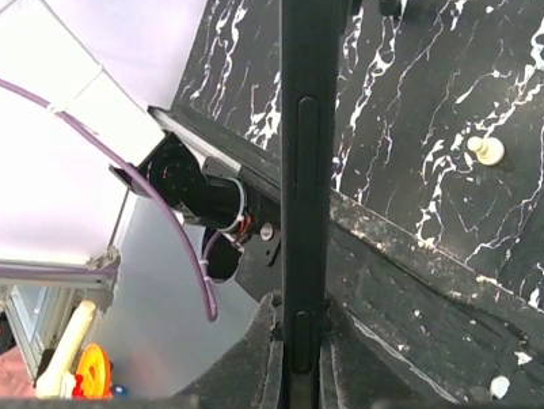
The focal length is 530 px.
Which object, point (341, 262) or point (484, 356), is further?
point (341, 262)

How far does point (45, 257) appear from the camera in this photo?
87.9 cm

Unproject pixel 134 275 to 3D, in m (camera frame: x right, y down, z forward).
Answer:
(-0.215, 0.112, 0.850)

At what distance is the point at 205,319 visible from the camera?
644 millimetres

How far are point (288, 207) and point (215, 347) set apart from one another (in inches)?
23.43

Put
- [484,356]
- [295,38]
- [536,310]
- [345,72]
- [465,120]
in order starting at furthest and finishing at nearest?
[345,72], [465,120], [484,356], [536,310], [295,38]

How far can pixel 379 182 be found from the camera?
1.624 feet

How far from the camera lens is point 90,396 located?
0.80 m

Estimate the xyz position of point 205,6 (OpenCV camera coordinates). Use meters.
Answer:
(-0.097, -0.293, 0.816)

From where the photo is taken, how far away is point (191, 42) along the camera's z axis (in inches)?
34.19

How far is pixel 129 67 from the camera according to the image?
842 millimetres

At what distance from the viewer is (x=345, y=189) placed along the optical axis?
1.727ft

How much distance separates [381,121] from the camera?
0.51 meters

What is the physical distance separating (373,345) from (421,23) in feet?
0.97

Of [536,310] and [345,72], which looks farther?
[345,72]

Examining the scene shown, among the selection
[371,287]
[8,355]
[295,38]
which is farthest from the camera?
[8,355]

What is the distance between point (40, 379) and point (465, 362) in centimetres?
85.5

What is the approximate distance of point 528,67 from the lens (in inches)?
15.73

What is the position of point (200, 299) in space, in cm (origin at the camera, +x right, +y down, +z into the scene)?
(-9.2, 12.4, 69.4)

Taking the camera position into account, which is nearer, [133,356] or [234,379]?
[234,379]

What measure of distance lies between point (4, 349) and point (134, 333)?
68.5 centimetres

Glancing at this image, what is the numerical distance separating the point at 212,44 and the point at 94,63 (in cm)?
29.3

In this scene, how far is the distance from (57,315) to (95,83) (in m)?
0.64
